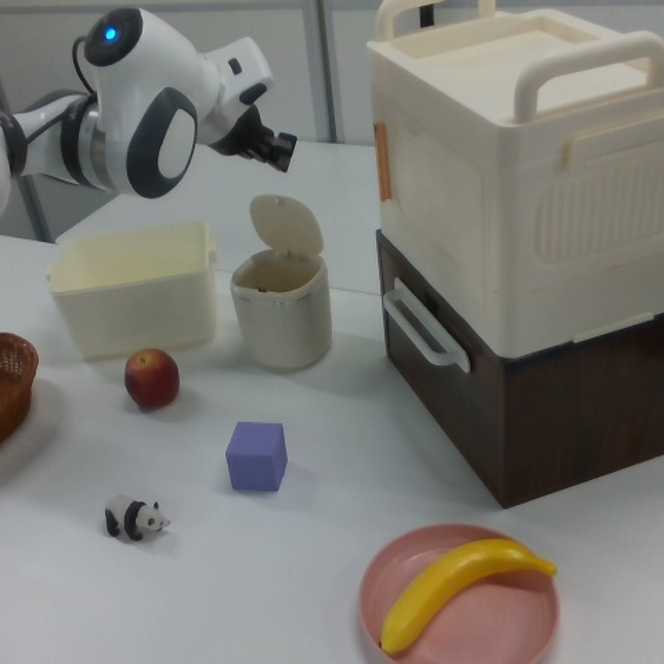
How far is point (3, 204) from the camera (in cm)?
69.6
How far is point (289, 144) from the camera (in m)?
1.029
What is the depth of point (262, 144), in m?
1.024
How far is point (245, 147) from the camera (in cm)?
100.5
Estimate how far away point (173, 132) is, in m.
0.846
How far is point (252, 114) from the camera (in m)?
0.988
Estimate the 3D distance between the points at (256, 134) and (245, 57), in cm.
10.1
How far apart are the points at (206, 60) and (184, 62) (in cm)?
6.1
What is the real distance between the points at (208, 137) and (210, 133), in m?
0.008
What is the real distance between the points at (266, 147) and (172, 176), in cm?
19.9
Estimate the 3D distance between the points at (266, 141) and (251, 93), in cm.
9.6
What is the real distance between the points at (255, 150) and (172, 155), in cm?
20.2
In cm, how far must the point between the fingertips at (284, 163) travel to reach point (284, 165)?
2.1
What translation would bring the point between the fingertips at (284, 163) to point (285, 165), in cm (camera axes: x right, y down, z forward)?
0.2, 0.6, -2.1
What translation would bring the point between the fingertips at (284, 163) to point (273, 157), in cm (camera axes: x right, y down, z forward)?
-1.3, 0.2, -5.3
